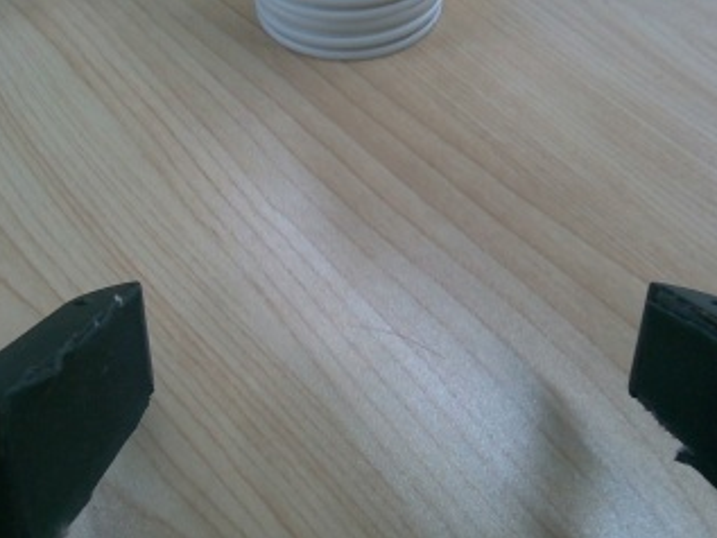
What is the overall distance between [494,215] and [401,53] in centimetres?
7.6

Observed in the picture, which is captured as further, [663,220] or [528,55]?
[528,55]

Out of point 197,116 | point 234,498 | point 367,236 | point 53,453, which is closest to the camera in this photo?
point 53,453

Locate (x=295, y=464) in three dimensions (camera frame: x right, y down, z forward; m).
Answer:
(-0.014, 0.044, 0.110)

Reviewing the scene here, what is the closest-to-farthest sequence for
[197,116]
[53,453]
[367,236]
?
[53,453], [367,236], [197,116]

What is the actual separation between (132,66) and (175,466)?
14.3 cm

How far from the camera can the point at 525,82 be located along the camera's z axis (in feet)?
0.558

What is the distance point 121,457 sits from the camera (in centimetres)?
11.1

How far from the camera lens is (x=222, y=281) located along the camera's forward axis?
134mm

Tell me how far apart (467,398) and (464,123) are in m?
0.090

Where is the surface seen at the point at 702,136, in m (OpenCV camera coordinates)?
(0.108, -0.042, 0.157)

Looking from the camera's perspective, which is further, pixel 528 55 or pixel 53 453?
pixel 528 55

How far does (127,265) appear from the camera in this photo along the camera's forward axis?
13.6 centimetres

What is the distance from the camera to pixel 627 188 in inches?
5.80

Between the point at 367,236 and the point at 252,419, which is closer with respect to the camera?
the point at 252,419

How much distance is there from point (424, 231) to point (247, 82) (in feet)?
0.283

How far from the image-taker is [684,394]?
78 mm

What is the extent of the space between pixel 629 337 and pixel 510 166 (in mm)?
60

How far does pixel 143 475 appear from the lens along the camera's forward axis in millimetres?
109

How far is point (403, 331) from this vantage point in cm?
12.6

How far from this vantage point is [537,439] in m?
0.113

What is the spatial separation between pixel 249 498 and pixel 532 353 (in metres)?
0.075

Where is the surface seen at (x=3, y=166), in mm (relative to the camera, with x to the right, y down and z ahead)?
(-115, -33, 155)
